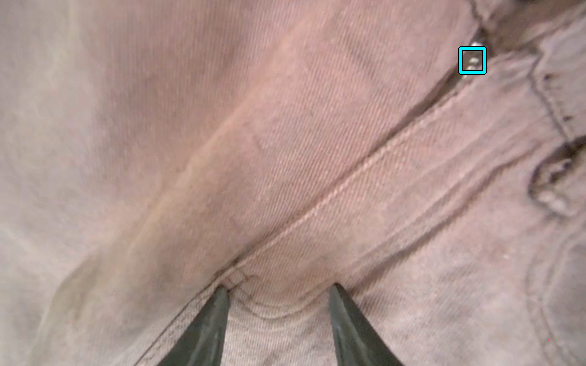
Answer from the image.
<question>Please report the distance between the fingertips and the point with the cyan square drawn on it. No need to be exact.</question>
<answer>12 centimetres</answer>
